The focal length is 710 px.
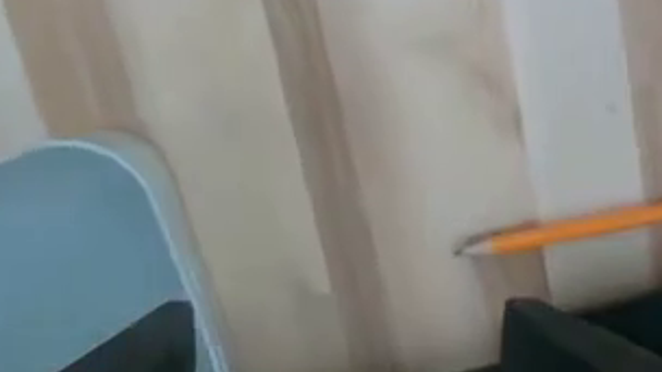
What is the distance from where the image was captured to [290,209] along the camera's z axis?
28.3cm

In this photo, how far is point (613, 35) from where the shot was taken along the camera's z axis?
0.281m

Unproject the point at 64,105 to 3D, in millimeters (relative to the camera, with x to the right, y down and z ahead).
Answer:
(-102, -31, 263)

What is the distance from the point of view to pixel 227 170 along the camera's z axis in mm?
276

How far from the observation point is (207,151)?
0.274 m

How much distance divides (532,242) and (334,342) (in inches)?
3.59

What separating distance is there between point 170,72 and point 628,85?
178 millimetres

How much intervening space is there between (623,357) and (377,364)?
0.225 m

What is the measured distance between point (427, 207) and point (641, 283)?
9.9cm

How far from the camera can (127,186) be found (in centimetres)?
26.9

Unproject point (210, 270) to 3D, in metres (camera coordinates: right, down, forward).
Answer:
(-0.049, 0.035, 0.285)

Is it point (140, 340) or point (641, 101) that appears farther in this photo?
point (641, 101)

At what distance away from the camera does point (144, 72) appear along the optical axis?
0.264 metres

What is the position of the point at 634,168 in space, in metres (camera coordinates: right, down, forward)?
(0.122, -0.007, 0.295)

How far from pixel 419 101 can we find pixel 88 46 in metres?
0.127

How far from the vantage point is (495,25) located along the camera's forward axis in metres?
0.275

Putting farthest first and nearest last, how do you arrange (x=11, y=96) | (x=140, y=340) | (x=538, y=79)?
(x=538, y=79)
(x=11, y=96)
(x=140, y=340)

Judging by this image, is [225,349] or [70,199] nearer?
[70,199]

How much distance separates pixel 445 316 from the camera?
30.1 centimetres

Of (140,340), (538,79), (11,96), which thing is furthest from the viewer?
(538,79)

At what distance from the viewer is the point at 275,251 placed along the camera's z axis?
286mm

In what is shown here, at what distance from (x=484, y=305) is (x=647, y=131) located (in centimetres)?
9.6

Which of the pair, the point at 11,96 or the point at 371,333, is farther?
the point at 371,333
